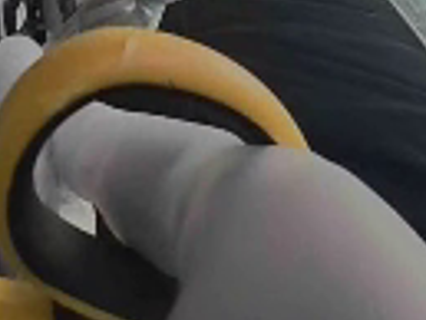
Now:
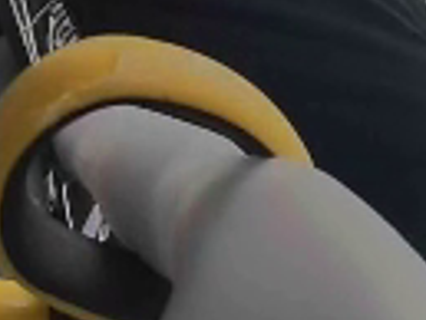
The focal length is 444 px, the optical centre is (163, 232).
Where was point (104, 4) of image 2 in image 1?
hidden
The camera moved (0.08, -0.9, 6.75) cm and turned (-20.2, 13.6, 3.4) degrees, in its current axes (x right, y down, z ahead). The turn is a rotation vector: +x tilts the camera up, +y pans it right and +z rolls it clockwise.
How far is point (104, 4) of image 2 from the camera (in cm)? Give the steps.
In image 1: hidden, so can't triangulate
Depth ≈ 92.1 cm
